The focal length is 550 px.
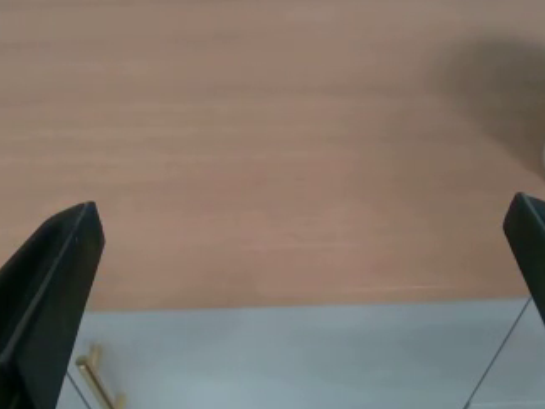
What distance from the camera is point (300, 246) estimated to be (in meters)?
0.419

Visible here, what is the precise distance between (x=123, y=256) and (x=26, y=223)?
91mm

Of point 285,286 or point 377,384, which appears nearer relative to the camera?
point 285,286

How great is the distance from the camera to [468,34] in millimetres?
650

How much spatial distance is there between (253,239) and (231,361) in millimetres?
121

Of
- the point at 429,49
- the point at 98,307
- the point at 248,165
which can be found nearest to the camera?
the point at 98,307

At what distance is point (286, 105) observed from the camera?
547 millimetres

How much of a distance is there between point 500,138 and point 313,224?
211mm

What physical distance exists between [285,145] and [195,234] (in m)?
0.131

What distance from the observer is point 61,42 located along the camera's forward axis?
0.629m

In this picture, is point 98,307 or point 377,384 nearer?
point 98,307

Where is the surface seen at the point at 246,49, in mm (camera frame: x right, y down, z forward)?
(-28, -172, 620)

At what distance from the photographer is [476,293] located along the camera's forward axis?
393 mm

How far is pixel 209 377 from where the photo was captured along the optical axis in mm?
504

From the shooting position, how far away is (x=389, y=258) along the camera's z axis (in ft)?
1.350

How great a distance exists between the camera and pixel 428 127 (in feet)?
1.719

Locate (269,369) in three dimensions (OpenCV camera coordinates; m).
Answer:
(-0.001, 0.151, 0.489)

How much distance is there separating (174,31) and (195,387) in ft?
1.317

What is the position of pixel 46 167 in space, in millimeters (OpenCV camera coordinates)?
(-199, -32, 482)

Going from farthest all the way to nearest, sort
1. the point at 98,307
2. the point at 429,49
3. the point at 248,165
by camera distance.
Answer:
the point at 429,49
the point at 248,165
the point at 98,307

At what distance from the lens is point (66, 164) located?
0.484 meters

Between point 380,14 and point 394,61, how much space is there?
107 mm

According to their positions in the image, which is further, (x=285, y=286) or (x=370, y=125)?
(x=370, y=125)
